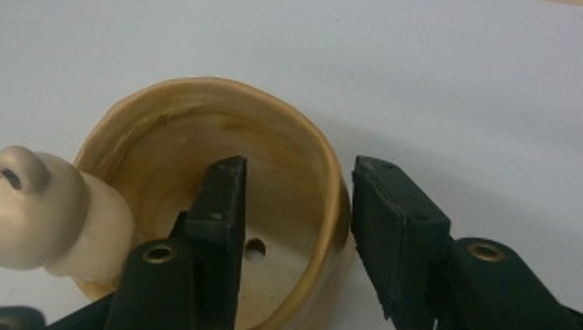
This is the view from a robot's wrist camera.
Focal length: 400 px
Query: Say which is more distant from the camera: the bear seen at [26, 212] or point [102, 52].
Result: point [102, 52]
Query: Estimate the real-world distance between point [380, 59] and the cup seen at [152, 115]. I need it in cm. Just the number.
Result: 12.7
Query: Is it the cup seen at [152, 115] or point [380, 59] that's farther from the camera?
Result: point [380, 59]
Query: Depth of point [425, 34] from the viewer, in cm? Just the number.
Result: 18.9
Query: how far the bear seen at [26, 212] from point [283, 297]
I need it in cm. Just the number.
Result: 10.0
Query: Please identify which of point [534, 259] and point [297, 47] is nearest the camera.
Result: point [534, 259]
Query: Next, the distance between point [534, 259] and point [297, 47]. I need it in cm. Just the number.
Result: 13.6
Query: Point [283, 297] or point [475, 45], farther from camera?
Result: point [475, 45]
